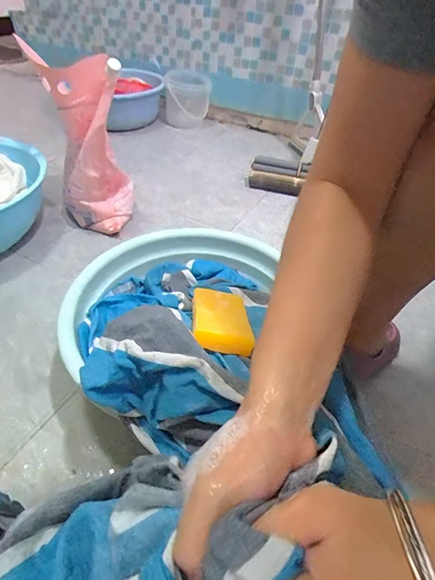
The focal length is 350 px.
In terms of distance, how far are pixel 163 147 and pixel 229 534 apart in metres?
1.126

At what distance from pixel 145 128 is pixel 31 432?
1.069m

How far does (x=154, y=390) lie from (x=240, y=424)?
0.122 metres

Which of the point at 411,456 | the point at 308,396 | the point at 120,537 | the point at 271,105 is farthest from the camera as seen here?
the point at 271,105

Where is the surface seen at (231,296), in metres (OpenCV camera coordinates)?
(0.017, 0.008, 0.427)

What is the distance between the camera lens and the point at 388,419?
1.589ft

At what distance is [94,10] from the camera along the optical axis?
1149 millimetres

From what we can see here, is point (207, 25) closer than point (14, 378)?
No

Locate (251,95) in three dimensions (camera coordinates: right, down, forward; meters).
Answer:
(0.114, -0.654, 1.174)

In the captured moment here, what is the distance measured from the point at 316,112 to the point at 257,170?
10.10 inches

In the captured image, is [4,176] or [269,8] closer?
[4,176]

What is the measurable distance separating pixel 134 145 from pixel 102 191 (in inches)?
17.68

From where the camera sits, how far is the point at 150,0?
1.109 metres

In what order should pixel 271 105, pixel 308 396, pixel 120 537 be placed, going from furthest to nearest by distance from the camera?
1. pixel 271 105
2. pixel 308 396
3. pixel 120 537

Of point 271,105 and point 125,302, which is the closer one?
point 125,302

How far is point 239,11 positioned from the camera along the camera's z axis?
103.7cm

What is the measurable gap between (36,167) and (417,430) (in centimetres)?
88.5

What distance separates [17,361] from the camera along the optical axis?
1.772ft

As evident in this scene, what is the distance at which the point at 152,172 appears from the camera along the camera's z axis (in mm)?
962

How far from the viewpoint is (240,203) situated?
0.900 metres

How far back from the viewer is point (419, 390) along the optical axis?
0.521 metres

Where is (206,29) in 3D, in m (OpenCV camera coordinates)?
(-0.037, -0.836, 1.124)

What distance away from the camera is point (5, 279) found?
0.676 metres
